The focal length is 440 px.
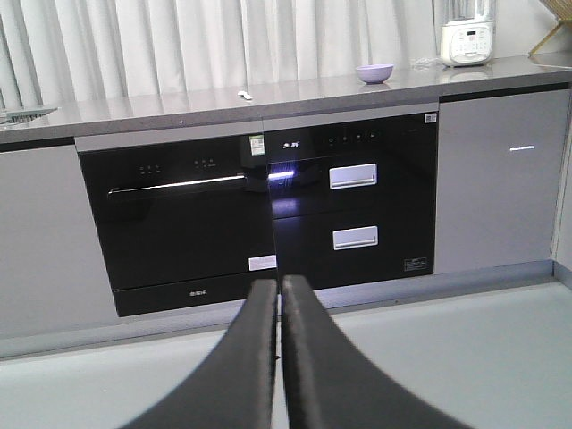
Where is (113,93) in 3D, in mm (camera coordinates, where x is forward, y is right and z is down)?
(1970, -713, -453)

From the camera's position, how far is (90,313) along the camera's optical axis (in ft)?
5.23

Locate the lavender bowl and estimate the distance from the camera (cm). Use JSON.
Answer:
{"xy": [374, 72], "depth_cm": 155.2}

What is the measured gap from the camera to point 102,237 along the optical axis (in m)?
1.50

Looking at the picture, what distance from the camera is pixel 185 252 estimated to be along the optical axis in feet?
5.09

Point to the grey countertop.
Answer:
(180, 106)

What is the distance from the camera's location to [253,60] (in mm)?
1955

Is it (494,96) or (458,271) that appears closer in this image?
(494,96)

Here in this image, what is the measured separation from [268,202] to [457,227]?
70.9 centimetres

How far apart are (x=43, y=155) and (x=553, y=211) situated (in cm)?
178.0

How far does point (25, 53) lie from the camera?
1.90 metres

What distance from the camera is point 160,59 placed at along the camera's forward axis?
75.47 inches

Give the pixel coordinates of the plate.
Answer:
[26,113]

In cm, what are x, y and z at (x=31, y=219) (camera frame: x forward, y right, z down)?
(144.5, -78.8, 7.7)

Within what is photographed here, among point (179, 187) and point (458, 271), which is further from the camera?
point (458, 271)

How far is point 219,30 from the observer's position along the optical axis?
1.89 m

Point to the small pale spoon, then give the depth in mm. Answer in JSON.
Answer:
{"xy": [243, 94], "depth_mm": 1608}

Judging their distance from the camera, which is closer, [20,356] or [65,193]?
[65,193]

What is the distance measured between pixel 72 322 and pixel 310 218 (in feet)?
3.04

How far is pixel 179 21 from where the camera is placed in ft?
6.15

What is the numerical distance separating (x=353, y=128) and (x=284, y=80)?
647 millimetres
